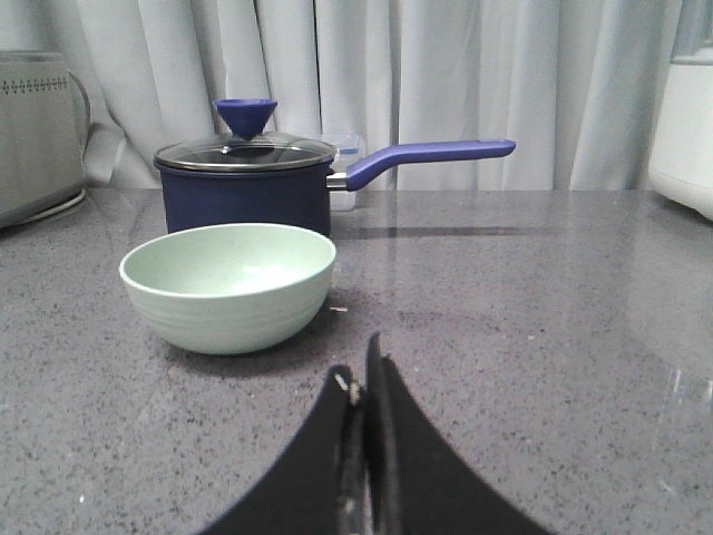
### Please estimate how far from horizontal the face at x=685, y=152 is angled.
84°

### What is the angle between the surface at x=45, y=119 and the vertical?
1°

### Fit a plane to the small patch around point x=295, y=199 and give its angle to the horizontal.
87°

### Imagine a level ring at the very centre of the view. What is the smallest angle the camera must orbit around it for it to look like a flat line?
20°

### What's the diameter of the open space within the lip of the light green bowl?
131 millimetres

